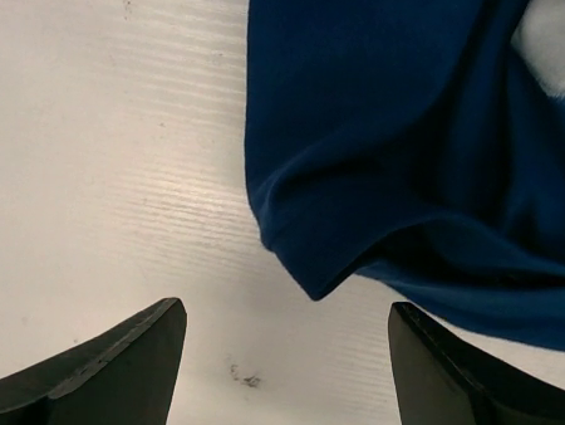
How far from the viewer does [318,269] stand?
0.503ft

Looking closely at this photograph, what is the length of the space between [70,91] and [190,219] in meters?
0.064

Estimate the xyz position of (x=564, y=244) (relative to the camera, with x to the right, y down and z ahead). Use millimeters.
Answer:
(99, 11, 167)

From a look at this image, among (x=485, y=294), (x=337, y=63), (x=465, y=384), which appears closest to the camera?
(x=465, y=384)

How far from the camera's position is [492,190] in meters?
0.167

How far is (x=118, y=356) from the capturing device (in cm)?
9.8

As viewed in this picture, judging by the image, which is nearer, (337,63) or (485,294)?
(337,63)

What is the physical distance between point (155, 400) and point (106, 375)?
0.033 metres

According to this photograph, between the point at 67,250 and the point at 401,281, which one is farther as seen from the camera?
the point at 67,250

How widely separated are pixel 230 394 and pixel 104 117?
0.137m

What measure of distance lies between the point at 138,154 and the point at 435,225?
0.371 ft

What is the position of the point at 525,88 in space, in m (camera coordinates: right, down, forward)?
(0.074, -0.038, 0.149)

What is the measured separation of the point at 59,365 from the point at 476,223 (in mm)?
127

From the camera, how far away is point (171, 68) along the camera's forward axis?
17.9cm

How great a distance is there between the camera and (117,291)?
216mm

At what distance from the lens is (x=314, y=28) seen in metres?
0.148

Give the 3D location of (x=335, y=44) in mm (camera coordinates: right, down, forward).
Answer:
(16, -49, 148)

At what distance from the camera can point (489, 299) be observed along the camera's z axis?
17.9 cm

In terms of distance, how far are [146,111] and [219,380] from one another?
12.6 centimetres

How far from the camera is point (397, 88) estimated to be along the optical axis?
15.1 cm

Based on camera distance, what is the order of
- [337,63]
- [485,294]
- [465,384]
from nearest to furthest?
[465,384] < [337,63] < [485,294]

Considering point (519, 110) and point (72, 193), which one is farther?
point (72, 193)

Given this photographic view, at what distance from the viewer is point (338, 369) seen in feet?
0.725
